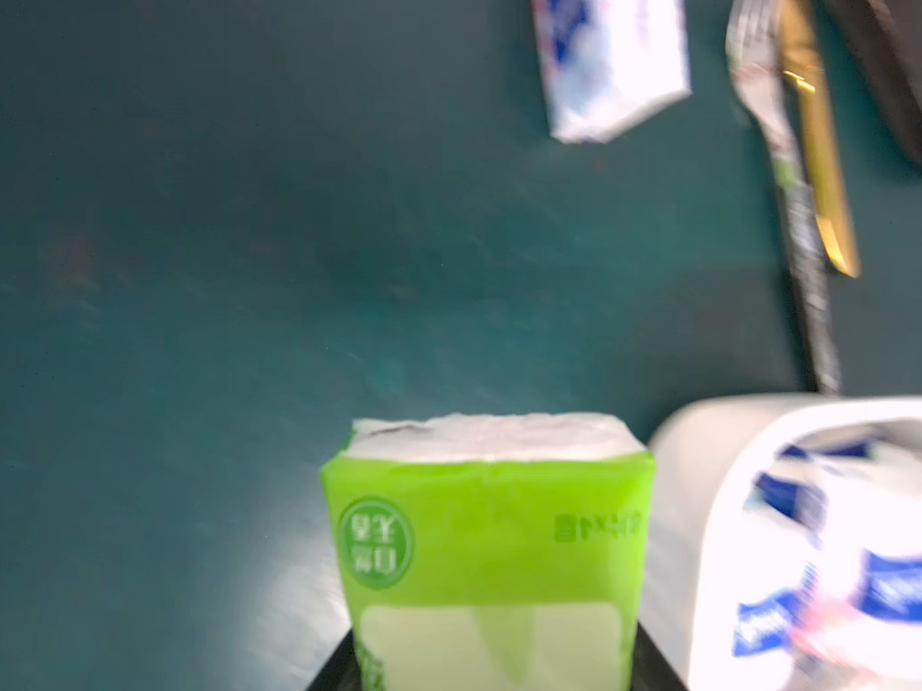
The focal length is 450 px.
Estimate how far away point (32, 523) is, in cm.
15.3
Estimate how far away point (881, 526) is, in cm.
16.5
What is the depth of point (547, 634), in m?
0.07
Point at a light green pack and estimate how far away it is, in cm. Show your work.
Position in the image: (489, 516)
Edges: (348, 604), (638, 600)
Apparent span = √((638 - 348)² + (604 - 600)²) = 290 px
Physical span ≈ 4.3 cm
Distance from the camera = focal length × physical span / apparent span = 450 × 4.3 / 290 = 6.7 cm
